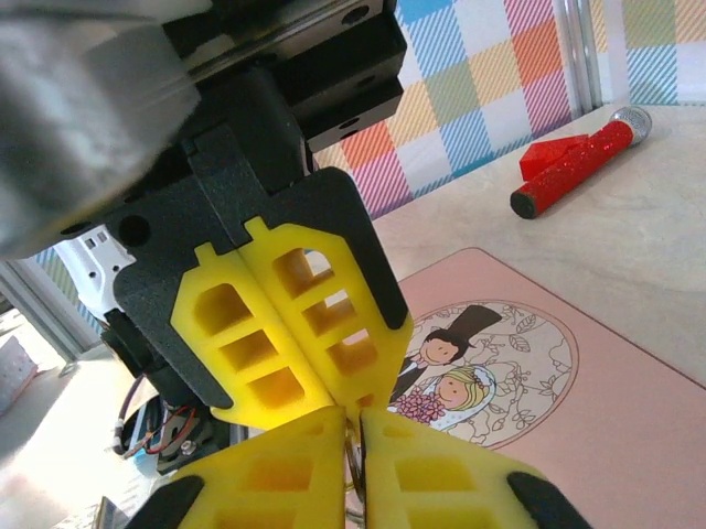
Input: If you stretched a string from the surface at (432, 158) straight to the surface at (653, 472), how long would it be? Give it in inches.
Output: 27.0 in
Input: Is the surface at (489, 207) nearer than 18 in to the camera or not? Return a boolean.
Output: false
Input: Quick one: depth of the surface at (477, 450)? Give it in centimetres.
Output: 7.1 cm
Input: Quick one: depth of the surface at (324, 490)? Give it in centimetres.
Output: 6.1 cm
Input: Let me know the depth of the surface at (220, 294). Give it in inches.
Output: 3.7 in
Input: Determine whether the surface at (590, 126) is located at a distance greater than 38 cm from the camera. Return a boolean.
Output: true
